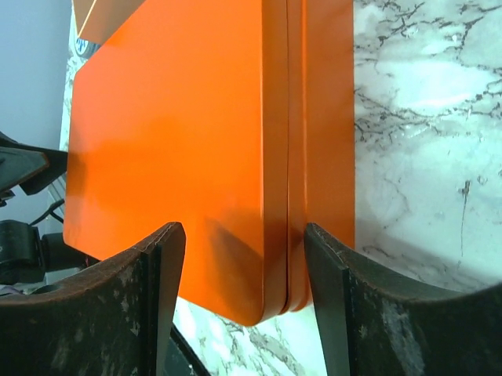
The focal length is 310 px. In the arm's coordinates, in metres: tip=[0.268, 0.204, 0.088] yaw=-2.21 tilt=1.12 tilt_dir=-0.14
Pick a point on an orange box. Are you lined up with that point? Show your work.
Orange box: at (213, 107)
Where the gripper would land, going straight down: (241, 230)
Error right in the picture: about -0.015 m
Error up in the picture: about 0.064 m
Picture right, in the arm's axes = (cos(yaw), sin(yaw)) = (cos(-2.21), sin(-2.21)) = (-0.597, -0.803)
Picture up, in the arm's axes = (-sin(yaw), cos(yaw)) = (0.803, -0.597)
Move = error right * picture right + error up * picture up = -0.015 * (-0.597, -0.803) + 0.064 * (0.803, -0.597) = (0.060, -0.026) m
New position = tip + move = (0.268, 0.204) + (0.060, -0.026) = (0.328, 0.178) m
Length of the move = sqrt(0.060^2 + (-0.026)^2) = 0.065 m
Lined up (within 0.02 m)? 0.065 >= 0.02, so no
